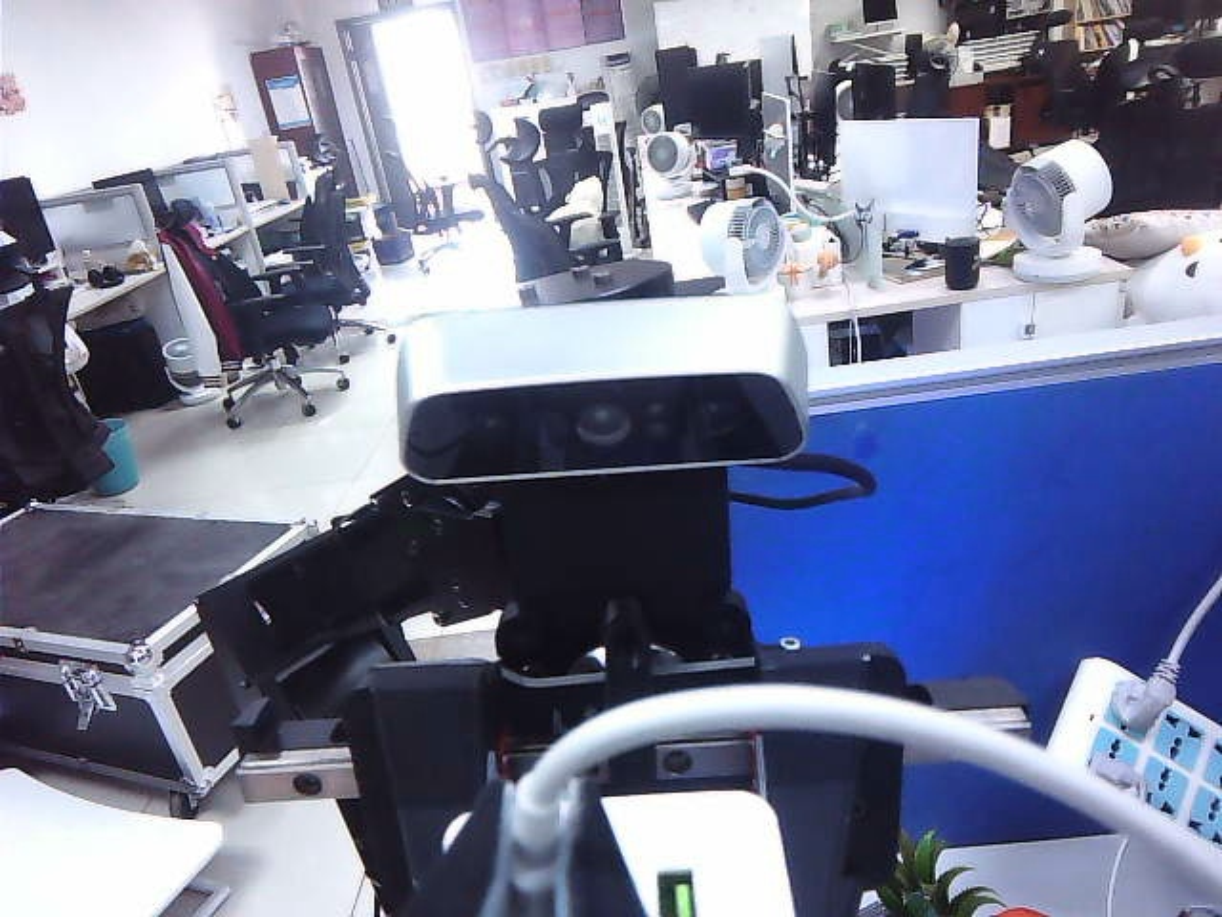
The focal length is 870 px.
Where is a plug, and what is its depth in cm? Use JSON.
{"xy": [1138, 702], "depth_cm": 64.0}
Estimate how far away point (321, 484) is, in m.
3.27
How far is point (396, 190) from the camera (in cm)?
508.3
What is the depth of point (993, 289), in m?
2.08
